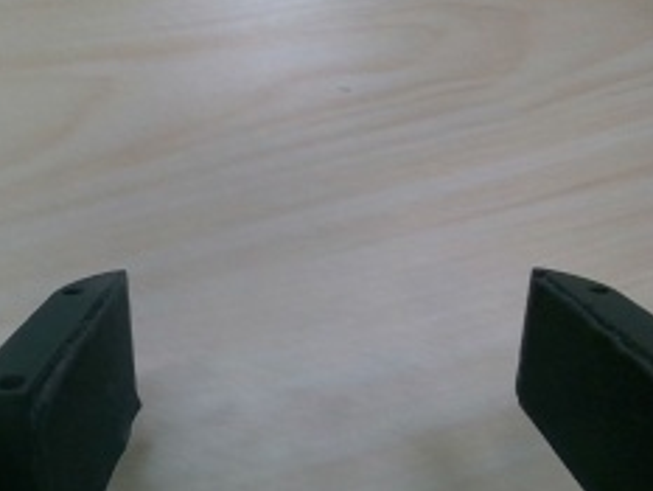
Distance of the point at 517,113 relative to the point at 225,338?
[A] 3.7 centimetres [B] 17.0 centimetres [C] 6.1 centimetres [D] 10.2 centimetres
[D]
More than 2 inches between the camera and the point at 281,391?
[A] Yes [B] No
[A]
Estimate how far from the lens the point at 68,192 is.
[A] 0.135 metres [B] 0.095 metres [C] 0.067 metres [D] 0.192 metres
[A]
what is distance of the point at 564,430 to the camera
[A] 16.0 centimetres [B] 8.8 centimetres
[B]
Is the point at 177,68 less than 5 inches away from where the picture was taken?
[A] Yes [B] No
[B]
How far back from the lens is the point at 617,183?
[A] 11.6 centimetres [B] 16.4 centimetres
[B]
